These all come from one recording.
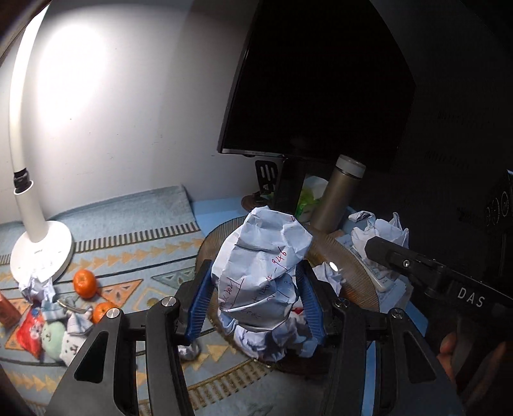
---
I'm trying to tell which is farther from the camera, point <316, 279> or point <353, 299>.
Point <353, 299>.
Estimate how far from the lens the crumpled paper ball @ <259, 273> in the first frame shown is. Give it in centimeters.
Approximately 8.8 centimeters.
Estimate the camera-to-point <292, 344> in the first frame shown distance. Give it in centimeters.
Approximately 16.7 centimeters.
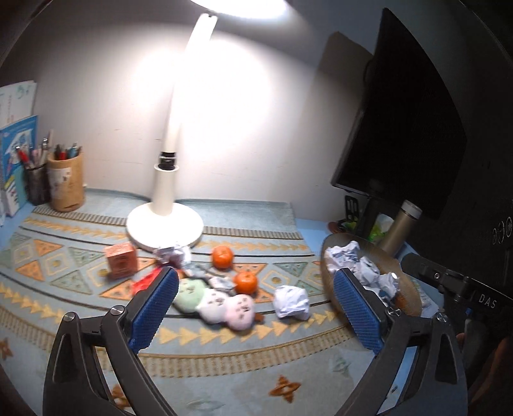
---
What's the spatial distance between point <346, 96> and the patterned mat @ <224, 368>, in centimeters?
Approximately 62.6 centimeters.
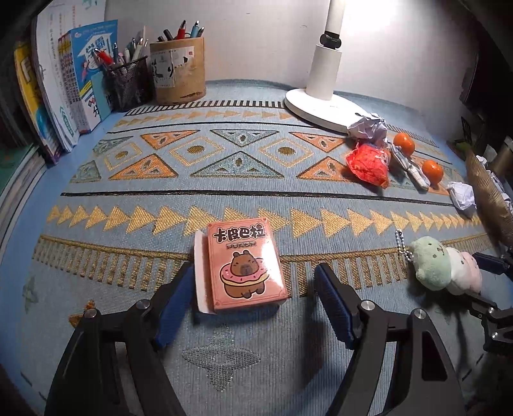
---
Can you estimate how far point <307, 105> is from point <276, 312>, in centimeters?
Approximately 28.8 centimeters.
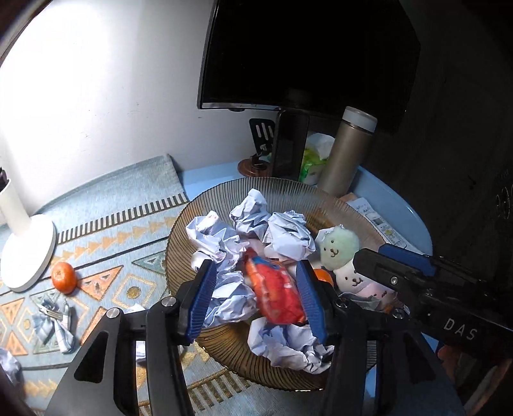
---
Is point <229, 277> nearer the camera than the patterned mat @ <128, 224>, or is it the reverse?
Point <229, 277>.
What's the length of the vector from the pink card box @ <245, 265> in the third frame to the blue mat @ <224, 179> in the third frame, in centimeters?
Approximately 9.6 centimeters.
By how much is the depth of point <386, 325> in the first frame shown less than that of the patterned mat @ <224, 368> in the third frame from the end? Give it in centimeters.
12.4 centimeters.
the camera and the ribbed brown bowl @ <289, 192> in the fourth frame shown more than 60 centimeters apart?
No.
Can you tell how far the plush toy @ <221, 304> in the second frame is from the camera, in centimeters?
Approximately 24.0 centimeters.
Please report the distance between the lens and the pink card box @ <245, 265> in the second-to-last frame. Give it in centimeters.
Approximately 10.8 centimeters.
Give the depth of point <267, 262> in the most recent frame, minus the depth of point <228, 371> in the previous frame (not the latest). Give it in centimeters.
9.9 centimeters.
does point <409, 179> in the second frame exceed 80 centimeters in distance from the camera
No.
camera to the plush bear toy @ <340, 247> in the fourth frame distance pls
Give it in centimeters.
Approximately 20.0 centimeters.
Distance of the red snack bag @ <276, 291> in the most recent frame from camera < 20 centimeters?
Yes.
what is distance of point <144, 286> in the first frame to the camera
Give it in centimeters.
Approximately 24.2 centimeters.
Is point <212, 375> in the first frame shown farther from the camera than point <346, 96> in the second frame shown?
No.
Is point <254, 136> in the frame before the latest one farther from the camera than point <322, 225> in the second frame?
No.
